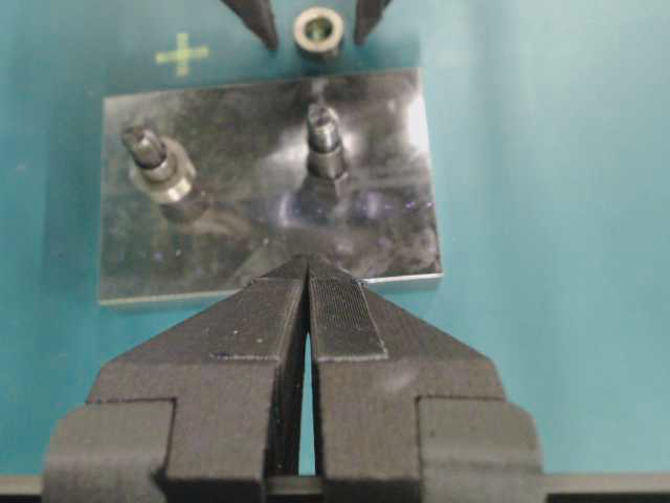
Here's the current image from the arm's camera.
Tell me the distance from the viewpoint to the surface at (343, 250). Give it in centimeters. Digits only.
28.6
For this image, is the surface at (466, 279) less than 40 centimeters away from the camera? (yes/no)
yes
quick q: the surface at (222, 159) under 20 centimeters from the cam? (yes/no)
no
